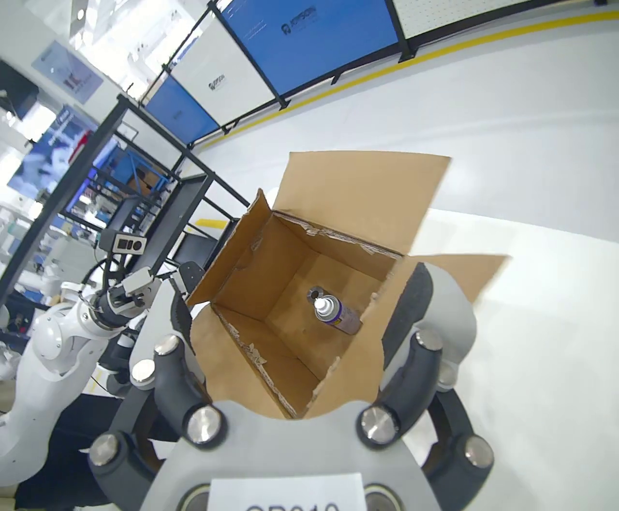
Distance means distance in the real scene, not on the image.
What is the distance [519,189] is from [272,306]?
1.08 meters

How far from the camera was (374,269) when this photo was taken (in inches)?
15.41

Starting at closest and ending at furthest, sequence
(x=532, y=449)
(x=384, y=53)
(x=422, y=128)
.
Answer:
(x=532, y=449), (x=422, y=128), (x=384, y=53)

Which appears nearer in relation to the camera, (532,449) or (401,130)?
(532,449)

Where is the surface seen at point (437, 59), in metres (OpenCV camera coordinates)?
(1.031, -1.453, 1.539)

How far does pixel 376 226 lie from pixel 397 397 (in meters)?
0.27

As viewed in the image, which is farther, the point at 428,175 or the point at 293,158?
the point at 293,158

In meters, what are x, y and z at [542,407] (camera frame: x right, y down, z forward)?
(0.293, 0.173, 0.249)

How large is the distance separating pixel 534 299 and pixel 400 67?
2.23 metres

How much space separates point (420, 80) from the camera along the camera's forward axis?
1542 millimetres

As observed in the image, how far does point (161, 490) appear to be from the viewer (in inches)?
2.12

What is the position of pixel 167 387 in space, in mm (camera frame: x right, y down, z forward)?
(-38, 38, 69)

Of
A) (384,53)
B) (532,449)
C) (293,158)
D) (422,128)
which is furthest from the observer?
(384,53)

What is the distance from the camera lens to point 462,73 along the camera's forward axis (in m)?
1.34

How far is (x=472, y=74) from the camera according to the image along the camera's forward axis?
1.29 m

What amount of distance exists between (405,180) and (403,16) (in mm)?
2180

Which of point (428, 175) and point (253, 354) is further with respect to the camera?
point (253, 354)

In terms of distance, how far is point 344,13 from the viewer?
162.5cm

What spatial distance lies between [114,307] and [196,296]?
0.383 ft

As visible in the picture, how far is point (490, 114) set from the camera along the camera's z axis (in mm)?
1100

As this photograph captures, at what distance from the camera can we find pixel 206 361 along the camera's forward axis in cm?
38.5

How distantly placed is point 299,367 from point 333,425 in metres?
0.41

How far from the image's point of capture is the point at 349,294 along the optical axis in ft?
1.54
